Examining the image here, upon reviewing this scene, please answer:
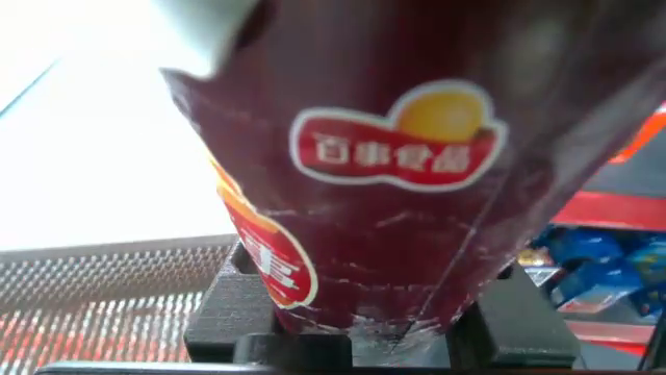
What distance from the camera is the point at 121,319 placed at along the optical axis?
1.232ft

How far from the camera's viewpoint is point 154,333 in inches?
14.66

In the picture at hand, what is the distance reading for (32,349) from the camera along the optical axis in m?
0.35

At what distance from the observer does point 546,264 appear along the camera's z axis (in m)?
0.66
